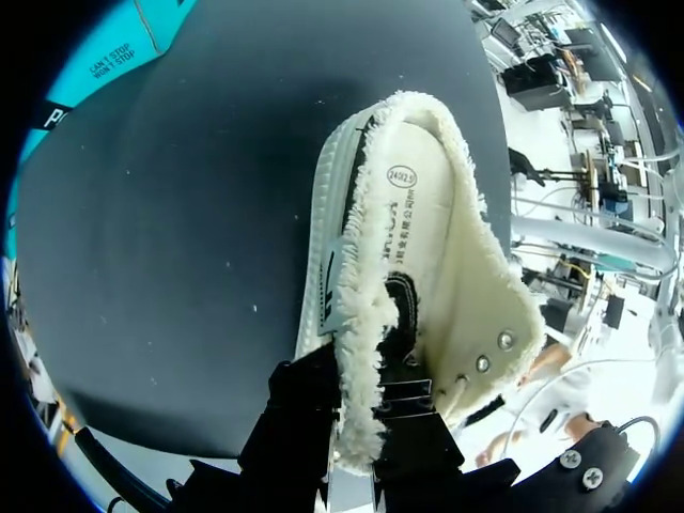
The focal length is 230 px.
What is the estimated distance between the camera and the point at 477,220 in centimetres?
9.5

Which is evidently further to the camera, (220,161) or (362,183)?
(220,161)

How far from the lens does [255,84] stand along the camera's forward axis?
110 mm

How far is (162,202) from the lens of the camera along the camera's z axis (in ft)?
0.346

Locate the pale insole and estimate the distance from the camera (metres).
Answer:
[412, 234], 0.113 metres

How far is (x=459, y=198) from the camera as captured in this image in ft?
0.339

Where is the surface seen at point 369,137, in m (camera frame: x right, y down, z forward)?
(0.009, -0.054, 0.085)

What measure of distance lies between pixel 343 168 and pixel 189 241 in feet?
0.348

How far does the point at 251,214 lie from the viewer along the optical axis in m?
0.131

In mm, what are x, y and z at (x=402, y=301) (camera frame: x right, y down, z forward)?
(29, 21, 119)

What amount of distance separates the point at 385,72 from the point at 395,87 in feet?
0.057

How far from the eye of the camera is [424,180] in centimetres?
10.4

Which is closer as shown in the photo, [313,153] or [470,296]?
[470,296]

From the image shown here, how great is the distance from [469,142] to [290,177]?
0.598ft

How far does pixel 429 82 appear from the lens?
15.4 centimetres

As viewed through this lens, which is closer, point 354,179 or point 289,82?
point 354,179

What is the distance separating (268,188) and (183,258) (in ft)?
0.240

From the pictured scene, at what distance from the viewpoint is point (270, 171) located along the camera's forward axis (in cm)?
13.0
